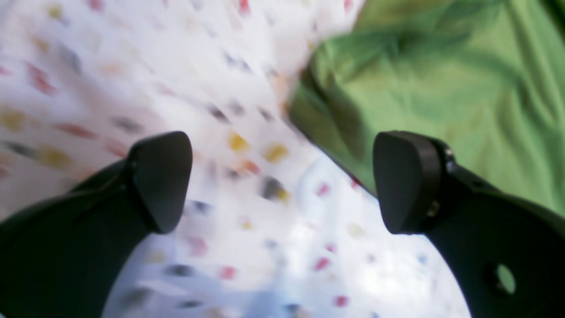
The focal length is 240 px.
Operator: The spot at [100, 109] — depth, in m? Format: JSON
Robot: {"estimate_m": 0.131}
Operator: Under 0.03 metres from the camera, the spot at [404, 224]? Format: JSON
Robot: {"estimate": false}
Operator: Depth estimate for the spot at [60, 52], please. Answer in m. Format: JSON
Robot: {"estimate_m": 0.130}
